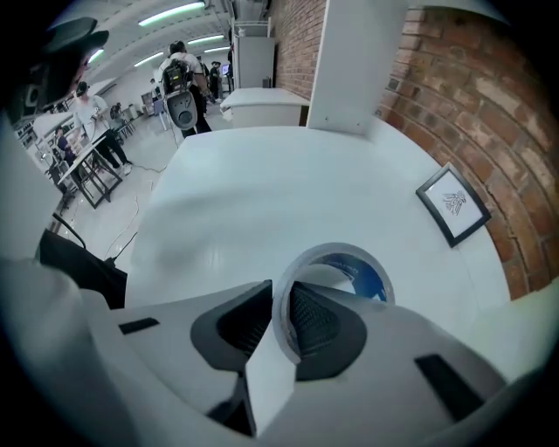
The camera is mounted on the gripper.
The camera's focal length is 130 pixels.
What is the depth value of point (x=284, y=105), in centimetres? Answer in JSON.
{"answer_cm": 71.6}
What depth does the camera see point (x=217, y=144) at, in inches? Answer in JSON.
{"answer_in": 11.8}
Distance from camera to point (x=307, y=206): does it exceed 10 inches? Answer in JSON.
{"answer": false}
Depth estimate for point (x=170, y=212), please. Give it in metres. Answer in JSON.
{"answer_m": 0.178}
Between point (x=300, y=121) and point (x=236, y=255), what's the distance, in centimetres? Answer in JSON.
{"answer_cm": 109.4}
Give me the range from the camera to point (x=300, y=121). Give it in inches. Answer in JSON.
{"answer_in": 34.6}
